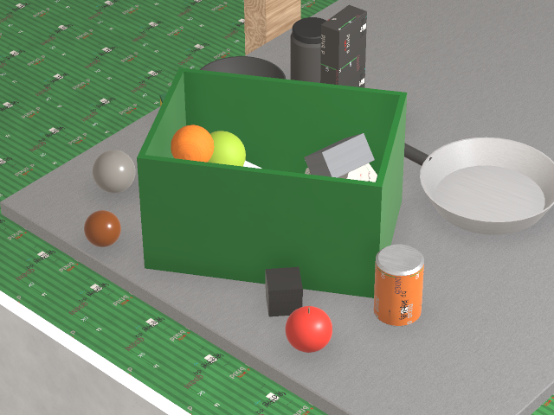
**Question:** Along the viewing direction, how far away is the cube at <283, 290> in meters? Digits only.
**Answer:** 2.58

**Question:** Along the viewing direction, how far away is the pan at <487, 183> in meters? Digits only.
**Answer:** 2.87

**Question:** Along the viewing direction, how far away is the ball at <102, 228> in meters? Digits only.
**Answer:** 2.70

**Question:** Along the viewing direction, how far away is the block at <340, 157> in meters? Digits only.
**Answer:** 2.65

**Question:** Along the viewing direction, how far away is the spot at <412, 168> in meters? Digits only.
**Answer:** 2.91

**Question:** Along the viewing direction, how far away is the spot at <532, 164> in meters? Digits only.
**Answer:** 2.88

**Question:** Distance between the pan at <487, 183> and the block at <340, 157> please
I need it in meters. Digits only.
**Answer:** 0.34

